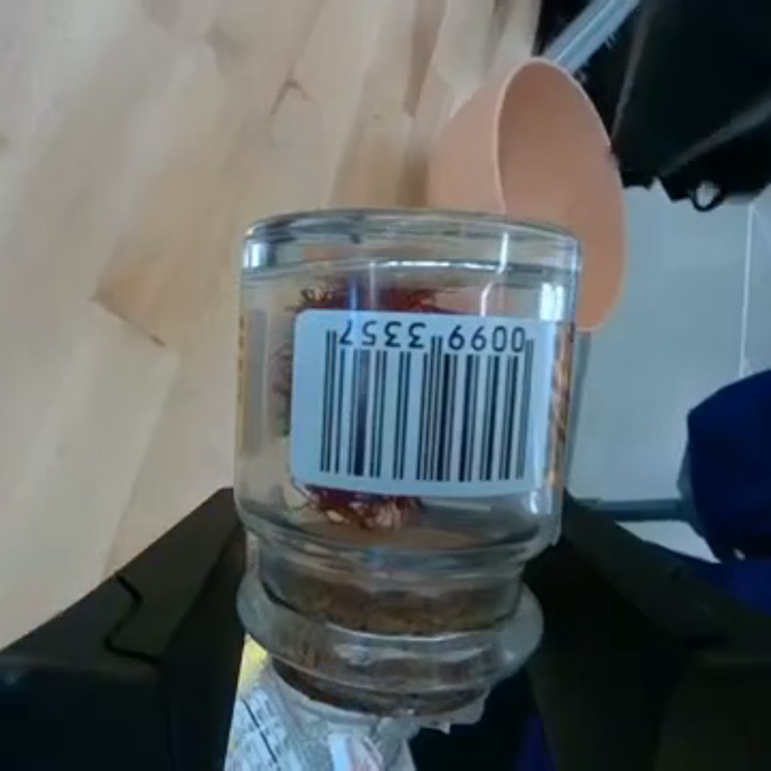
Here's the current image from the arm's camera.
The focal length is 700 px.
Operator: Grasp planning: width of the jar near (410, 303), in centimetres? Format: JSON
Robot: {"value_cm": 3.7}
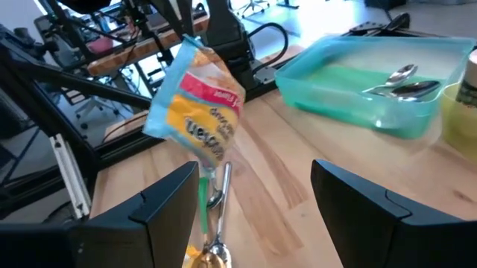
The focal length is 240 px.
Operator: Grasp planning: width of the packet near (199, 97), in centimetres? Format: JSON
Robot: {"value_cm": 8.1}
